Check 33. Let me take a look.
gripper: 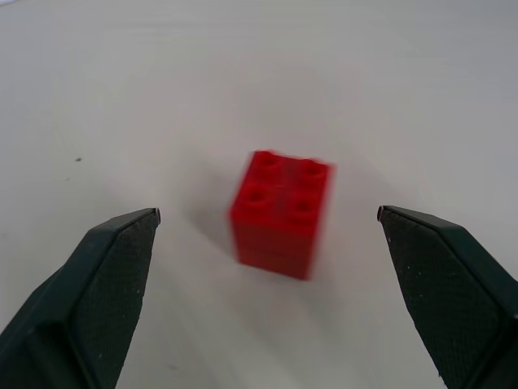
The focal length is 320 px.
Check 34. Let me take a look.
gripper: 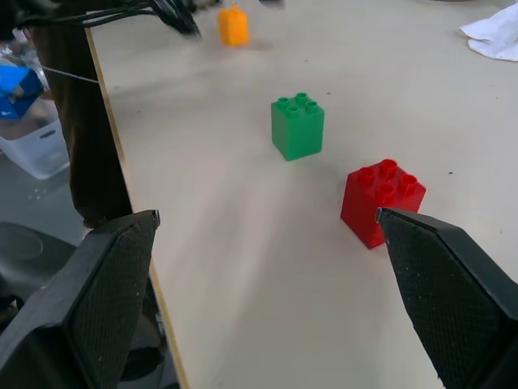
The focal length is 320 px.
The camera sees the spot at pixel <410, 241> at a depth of 9 cm.
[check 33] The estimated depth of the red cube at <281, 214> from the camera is 11 cm.
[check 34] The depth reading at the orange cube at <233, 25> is 43 cm.
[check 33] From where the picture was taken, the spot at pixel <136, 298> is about 8 cm away.
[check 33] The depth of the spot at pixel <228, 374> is 11 cm.
